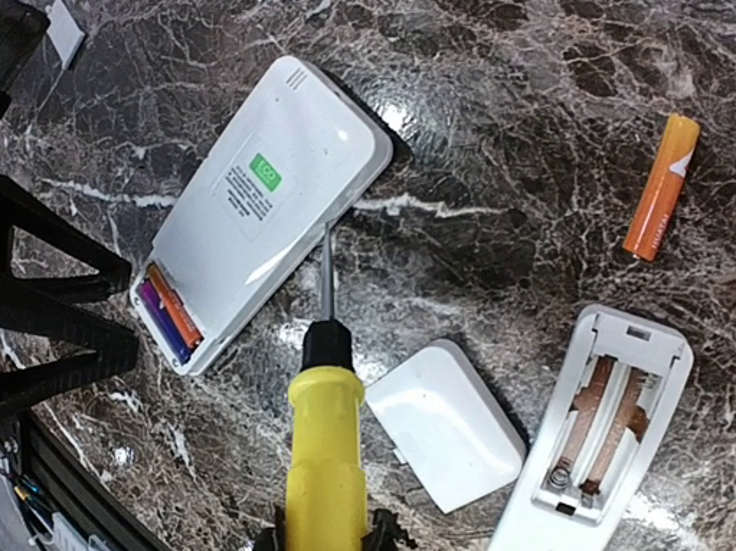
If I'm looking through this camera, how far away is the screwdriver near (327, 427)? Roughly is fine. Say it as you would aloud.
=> one hundred four millimetres
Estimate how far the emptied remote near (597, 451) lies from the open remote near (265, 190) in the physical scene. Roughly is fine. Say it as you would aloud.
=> one hundred forty millimetres
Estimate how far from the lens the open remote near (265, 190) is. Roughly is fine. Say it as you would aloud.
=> one hundred seventy millimetres
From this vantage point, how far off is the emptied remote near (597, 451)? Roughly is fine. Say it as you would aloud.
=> one hundred thirty-five millimetres
